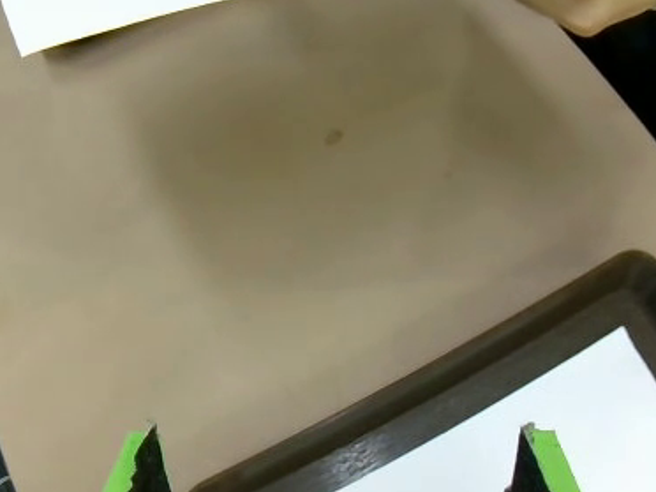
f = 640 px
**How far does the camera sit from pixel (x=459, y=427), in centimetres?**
42.0

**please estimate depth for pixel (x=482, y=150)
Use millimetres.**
504

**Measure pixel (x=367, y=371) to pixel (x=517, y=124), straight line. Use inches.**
9.4

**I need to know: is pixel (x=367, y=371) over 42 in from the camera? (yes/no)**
No

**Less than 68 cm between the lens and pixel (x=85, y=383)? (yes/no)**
Yes

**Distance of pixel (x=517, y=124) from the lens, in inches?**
20.1

